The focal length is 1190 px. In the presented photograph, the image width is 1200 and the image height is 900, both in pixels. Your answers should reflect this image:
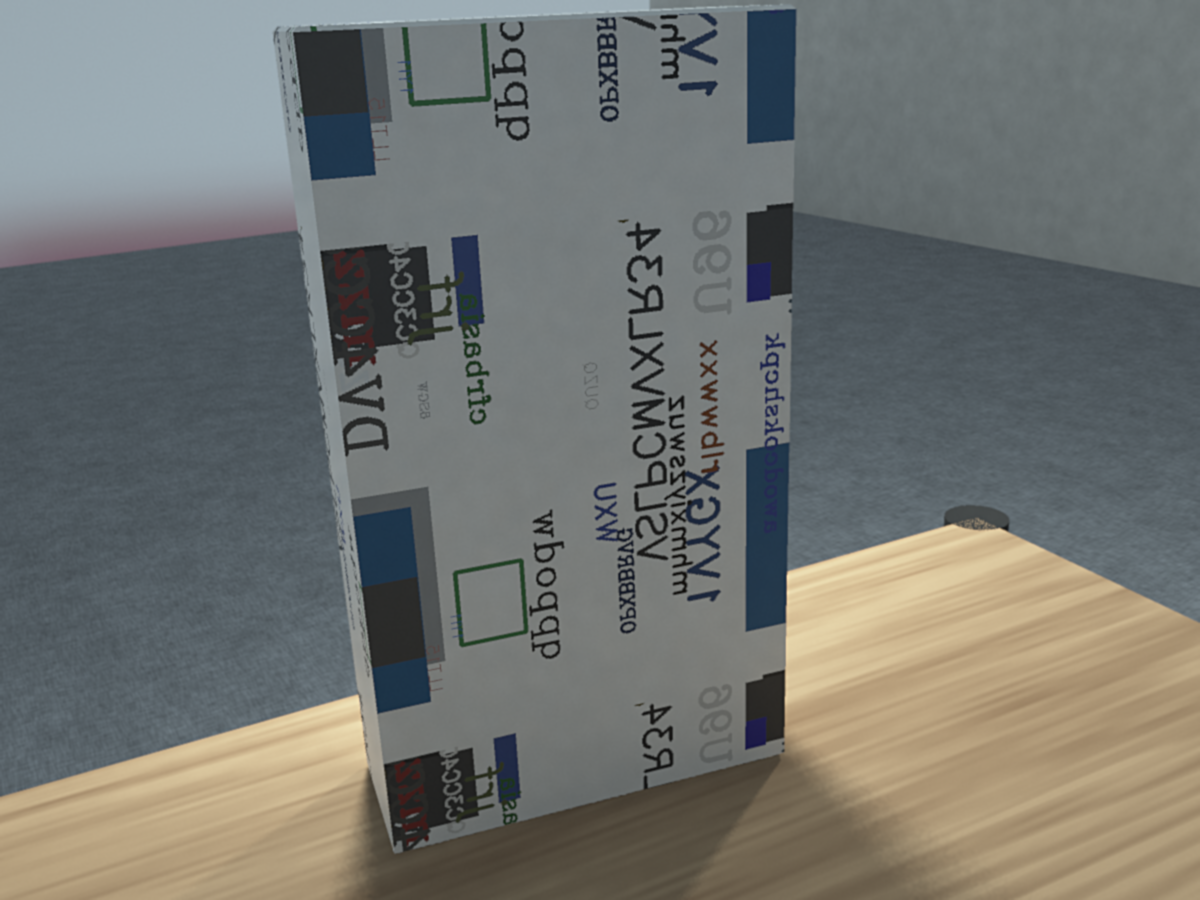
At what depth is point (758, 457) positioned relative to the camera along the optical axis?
0.815 ft

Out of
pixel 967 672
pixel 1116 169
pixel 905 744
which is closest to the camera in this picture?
pixel 905 744

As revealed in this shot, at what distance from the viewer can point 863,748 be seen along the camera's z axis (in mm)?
279

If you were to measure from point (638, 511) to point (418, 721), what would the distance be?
2.43 inches

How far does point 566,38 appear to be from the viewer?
207 mm

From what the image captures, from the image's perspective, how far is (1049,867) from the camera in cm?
23.8

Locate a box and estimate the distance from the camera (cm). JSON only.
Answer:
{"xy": [552, 394], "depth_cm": 22.8}

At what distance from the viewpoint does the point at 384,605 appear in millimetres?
230

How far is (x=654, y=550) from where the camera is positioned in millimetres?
247

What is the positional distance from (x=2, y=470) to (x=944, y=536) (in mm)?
2137

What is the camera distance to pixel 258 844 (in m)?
0.26

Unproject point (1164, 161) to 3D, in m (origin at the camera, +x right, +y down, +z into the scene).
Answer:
(1.470, -0.751, 3.090)

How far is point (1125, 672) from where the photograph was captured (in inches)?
12.00

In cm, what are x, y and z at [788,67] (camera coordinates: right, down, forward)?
(3.5, -7.2, 22.3)

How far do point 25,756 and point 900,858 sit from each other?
129.1 centimetres

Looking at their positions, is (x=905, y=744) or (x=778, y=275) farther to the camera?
(x=905, y=744)

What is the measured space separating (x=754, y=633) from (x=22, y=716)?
4.420 feet

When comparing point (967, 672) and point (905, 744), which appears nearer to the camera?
point (905, 744)
